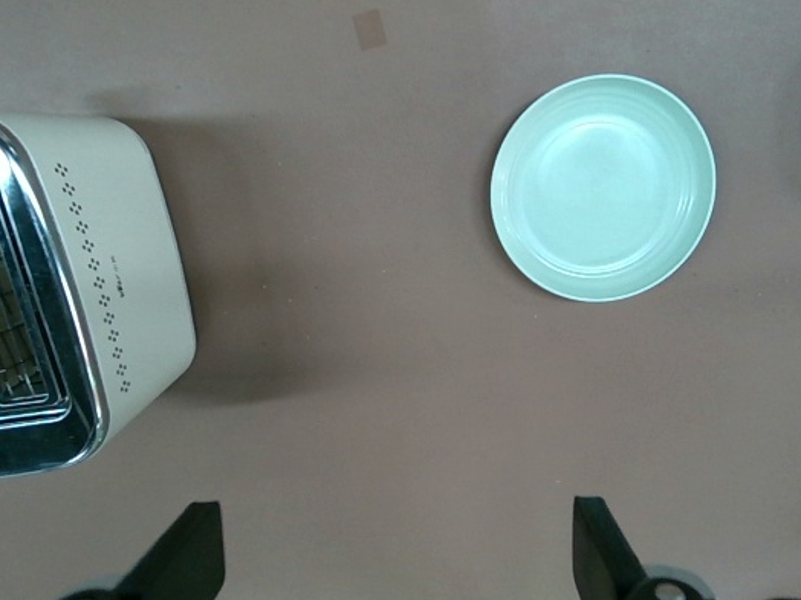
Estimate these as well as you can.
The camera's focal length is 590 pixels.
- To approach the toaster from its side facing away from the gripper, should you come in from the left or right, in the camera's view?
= left
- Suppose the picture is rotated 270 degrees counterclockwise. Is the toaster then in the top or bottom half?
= top
